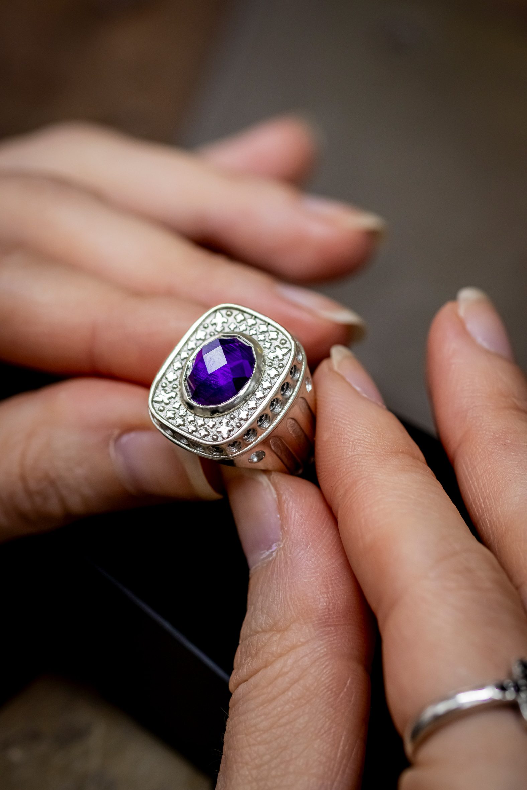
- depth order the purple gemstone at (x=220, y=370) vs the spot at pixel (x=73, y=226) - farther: the spot at pixel (x=73, y=226)
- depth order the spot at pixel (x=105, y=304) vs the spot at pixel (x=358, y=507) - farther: the spot at pixel (x=105, y=304)
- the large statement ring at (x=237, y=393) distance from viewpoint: 126 mm
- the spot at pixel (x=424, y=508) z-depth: 113 mm
